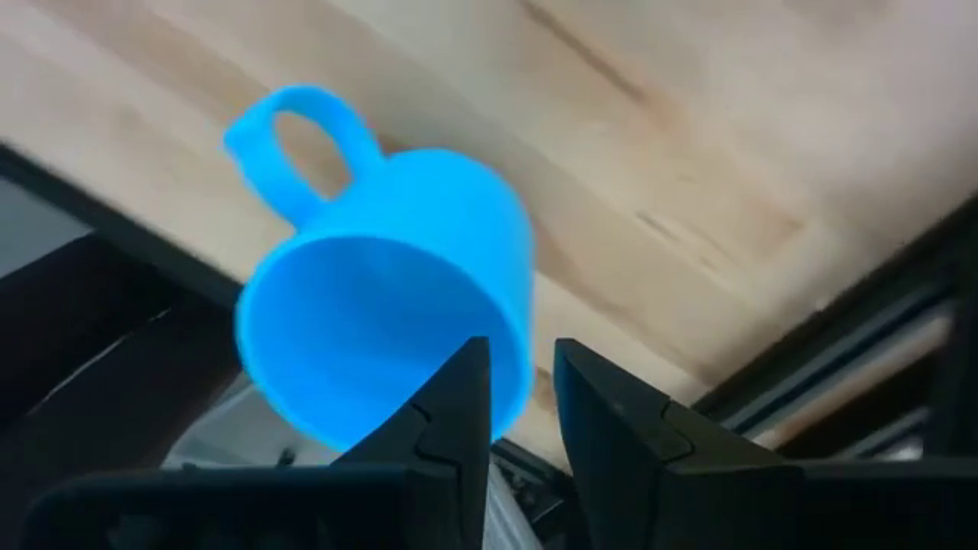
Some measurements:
Input: What movement along the gripper's own three axes takes its tips to the handle?
Output: Left 0.069 m, up 0.030 m, forward 0.044 m.
